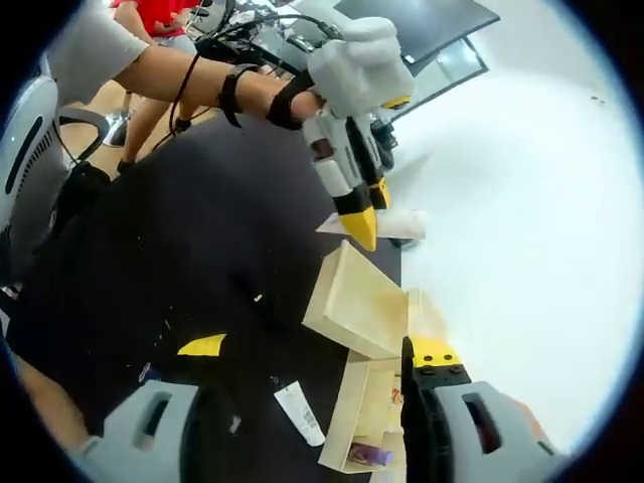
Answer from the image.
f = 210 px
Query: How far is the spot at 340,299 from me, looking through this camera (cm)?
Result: Approx. 26 cm.
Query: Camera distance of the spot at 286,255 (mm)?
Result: Approx. 355 mm.
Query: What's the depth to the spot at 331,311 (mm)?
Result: Approx. 239 mm.
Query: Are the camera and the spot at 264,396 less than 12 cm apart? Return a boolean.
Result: False
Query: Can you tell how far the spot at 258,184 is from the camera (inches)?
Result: Approx. 14 in.
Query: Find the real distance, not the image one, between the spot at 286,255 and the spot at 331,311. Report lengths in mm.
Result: Approx. 147 mm.
